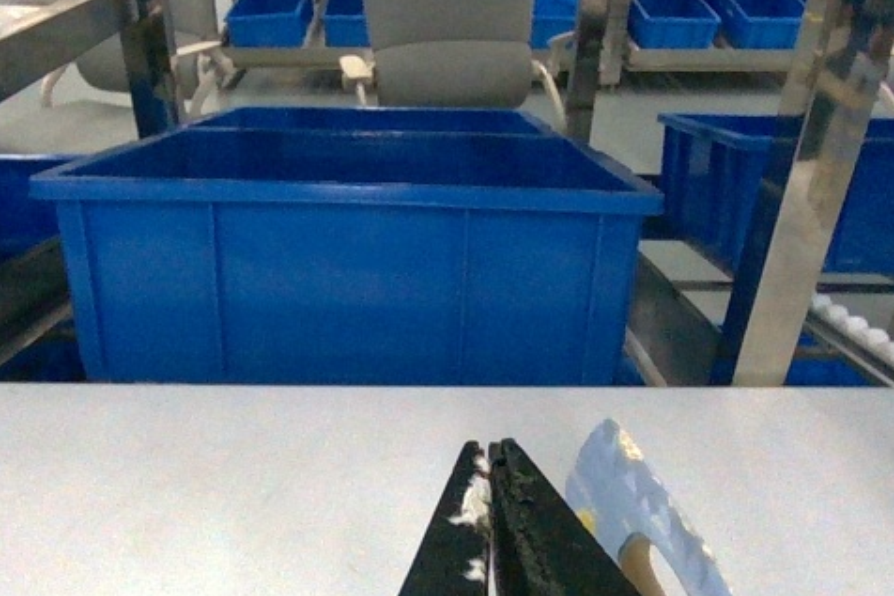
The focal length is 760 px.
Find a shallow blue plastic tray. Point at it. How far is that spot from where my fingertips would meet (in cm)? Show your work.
Where the fingertips would meet: at (487, 469), depth ≈ 10.0 cm
Shallow blue plastic tray: at (500, 292), depth ≈ 56.7 cm
Forward = object depth − fingertip depth = 56.7 − 10.0 = 46.7 cm
Right of the fingertips ≈ 5.0 cm
Down from the fingertips ≈ -2.8 cm
Straight-line distance = √(forward² + right² + down²) = √(46.7² + 5.0² + (-2.8)²) = 47.1 cm
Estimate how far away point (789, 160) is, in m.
0.452
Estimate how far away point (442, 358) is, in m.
0.588
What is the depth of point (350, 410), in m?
0.512
